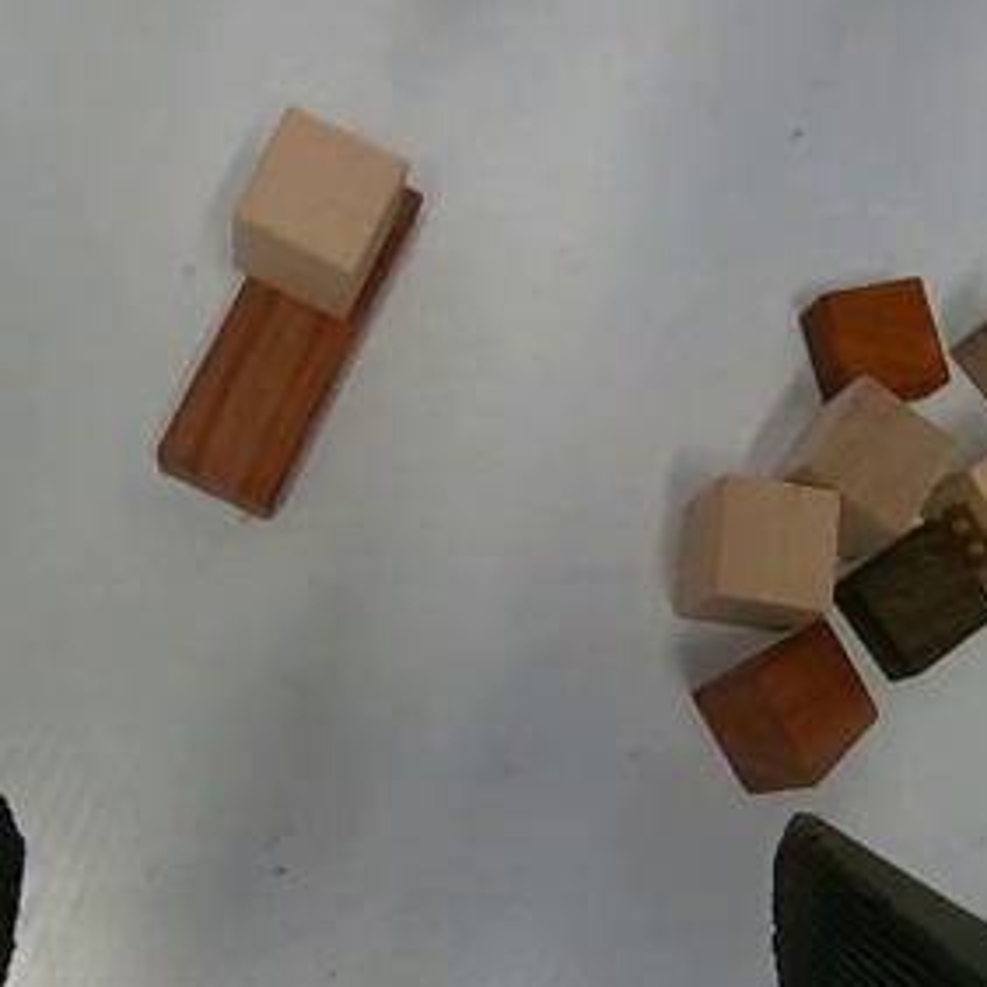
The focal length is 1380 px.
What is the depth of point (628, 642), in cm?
34.4
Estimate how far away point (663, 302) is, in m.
0.358
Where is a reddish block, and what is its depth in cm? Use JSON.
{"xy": [785, 712], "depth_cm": 31.1}
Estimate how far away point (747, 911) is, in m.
0.339
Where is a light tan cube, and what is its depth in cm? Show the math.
Pixel: (320, 204)
Opposite edges: (280, 292), (354, 133)
Apparent span = √((354 - 280)² + (292 - 133)²) = 175 px
Physical span ≈ 3.9 cm
Distance = focal length · physical span / apparent span = 1380 · 3.9 / 175 = 30.8 cm
